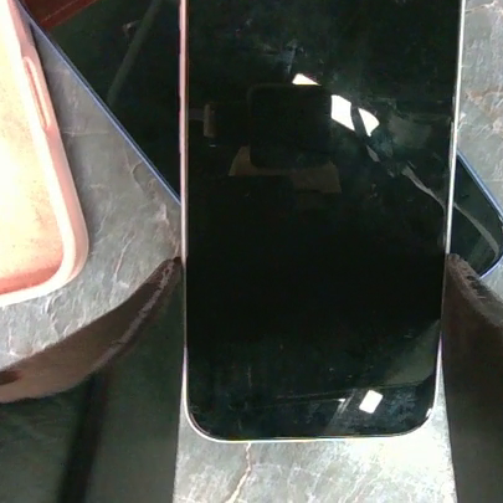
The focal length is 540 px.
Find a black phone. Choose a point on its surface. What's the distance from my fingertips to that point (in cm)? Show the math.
Where the fingertips would meet: at (320, 273), depth ~ 14.9 cm
Black phone: at (323, 3), depth ~ 13.1 cm
Ahead = object depth - fingertip depth = 13.1 - 14.9 = -1.8 cm
Right of the fingertips ~ 0.1 cm
Down from the fingertips ~ -6.9 cm
Total distance = sqrt(ahead**2 + right**2 + down**2) = sqrt((-1.8)**2 + 0.1**2 + (-6.9)**2) = 7.1 cm
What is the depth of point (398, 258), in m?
0.140
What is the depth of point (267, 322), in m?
0.140
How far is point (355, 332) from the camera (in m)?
0.142
